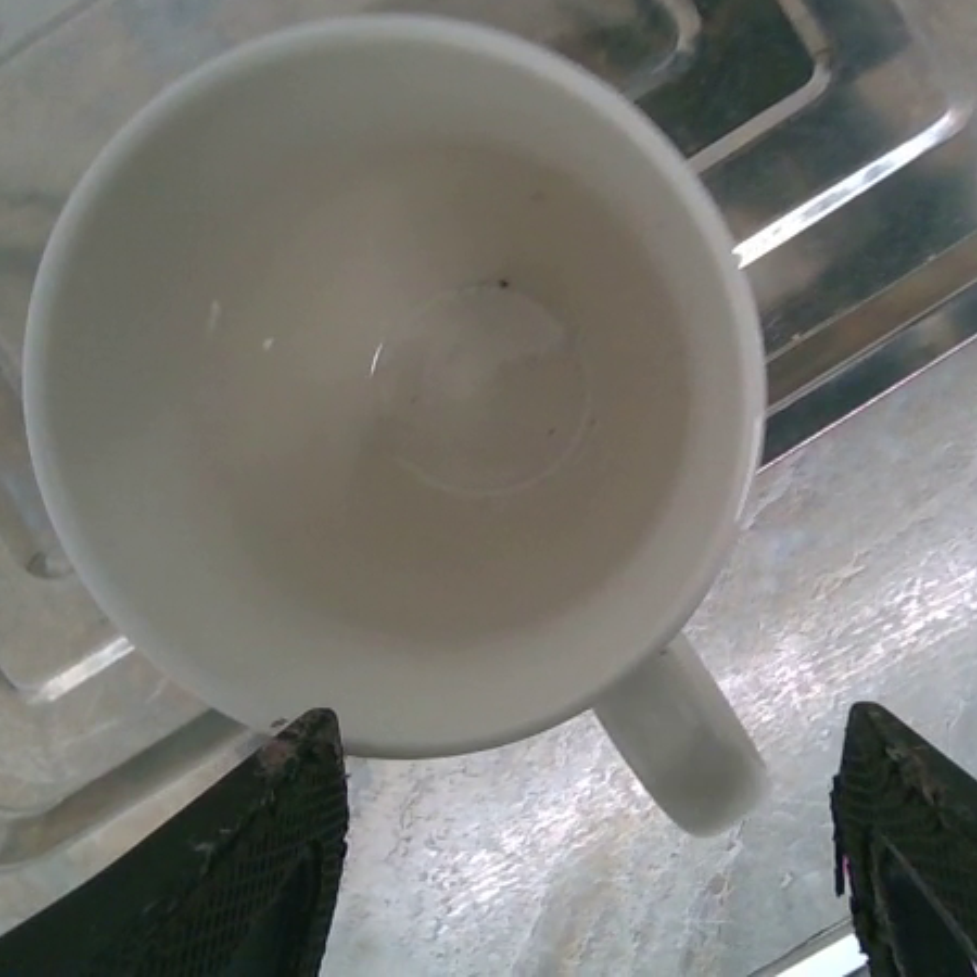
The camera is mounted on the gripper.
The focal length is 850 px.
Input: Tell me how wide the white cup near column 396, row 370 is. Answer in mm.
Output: 81 millimetres
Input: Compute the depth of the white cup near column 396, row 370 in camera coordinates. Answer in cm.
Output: 18 centimetres
